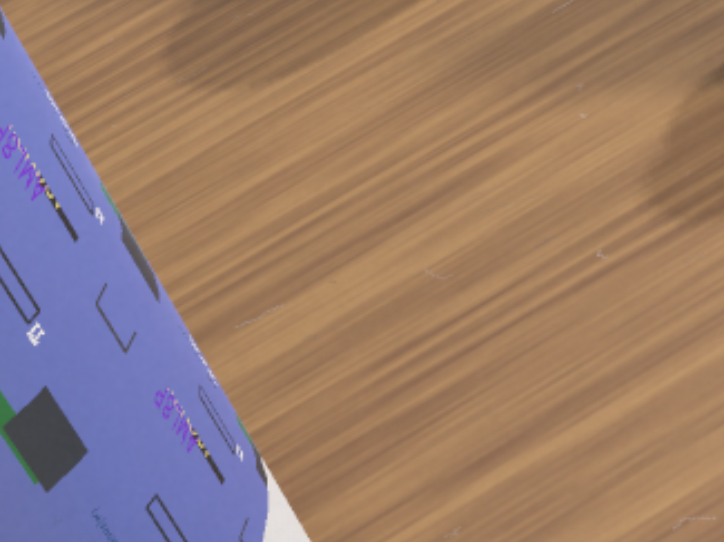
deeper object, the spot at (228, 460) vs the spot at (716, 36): the spot at (716, 36)
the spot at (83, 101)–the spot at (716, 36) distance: 8 in
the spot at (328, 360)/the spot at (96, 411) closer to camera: the spot at (96, 411)
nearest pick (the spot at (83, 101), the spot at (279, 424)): the spot at (279, 424)
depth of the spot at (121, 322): 12 in
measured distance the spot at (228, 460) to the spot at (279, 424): 4 in
